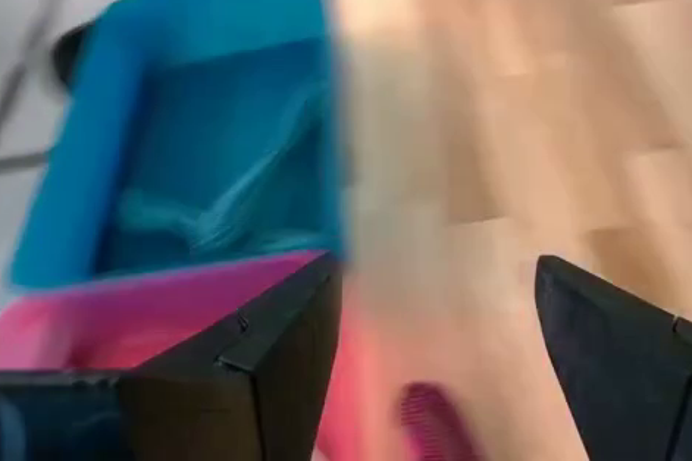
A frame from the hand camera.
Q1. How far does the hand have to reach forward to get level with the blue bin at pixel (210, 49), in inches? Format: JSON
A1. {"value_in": 13.5}

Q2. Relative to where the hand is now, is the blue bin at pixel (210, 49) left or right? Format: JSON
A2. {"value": "left"}

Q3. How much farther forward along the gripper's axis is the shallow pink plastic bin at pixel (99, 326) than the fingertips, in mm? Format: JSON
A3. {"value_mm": 141}

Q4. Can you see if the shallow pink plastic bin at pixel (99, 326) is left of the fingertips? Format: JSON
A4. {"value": true}

